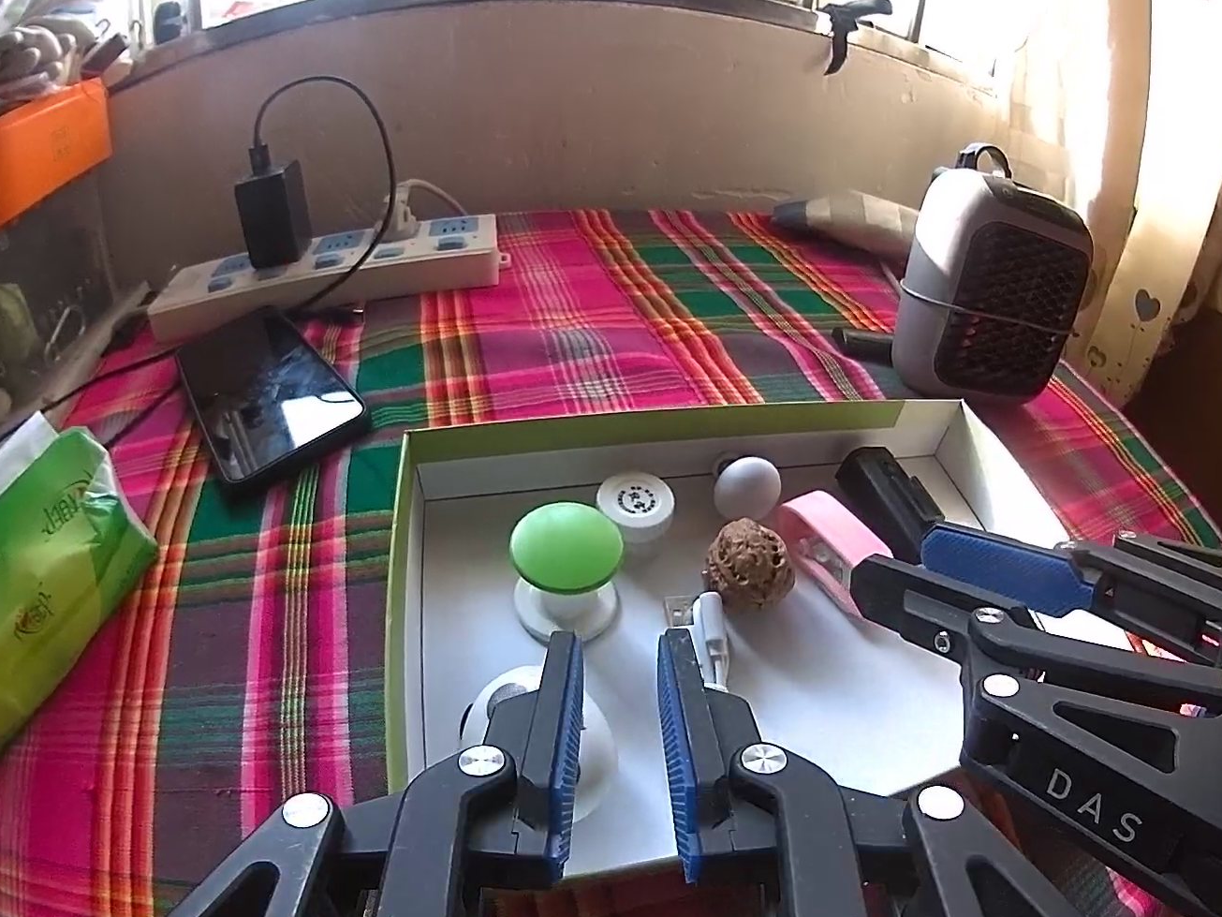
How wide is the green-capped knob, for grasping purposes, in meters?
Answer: Around 0.033 m.
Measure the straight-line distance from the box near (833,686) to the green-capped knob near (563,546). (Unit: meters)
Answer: Around 0.098 m.
